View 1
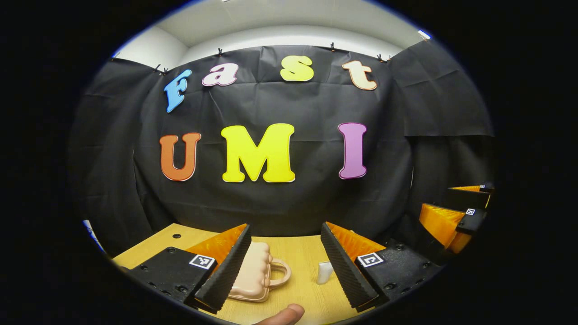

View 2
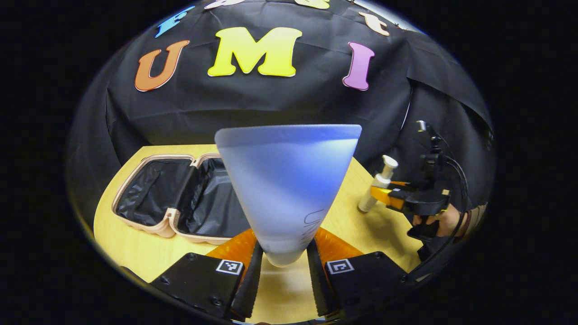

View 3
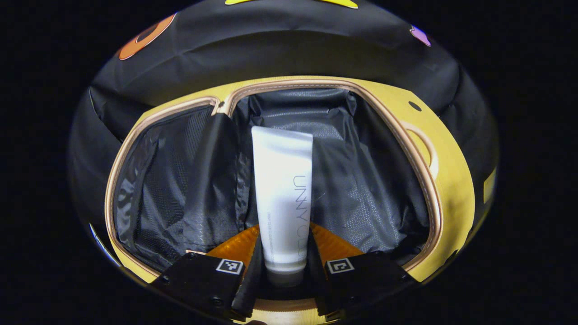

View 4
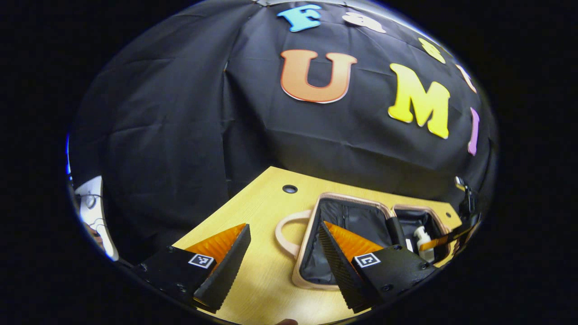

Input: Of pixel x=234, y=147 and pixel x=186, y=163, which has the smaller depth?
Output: pixel x=186, y=163
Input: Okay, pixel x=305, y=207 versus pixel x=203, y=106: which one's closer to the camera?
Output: pixel x=305, y=207
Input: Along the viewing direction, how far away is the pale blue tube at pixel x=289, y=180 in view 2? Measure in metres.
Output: 0.053
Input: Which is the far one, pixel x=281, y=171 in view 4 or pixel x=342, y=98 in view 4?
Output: pixel x=281, y=171 in view 4
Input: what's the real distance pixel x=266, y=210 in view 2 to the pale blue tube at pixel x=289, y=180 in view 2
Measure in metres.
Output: 0.023
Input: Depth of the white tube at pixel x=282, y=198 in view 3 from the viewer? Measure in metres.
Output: 0.092
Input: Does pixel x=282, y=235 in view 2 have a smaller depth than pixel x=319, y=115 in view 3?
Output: Yes.
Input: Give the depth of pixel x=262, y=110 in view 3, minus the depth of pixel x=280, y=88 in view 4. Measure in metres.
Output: -0.249
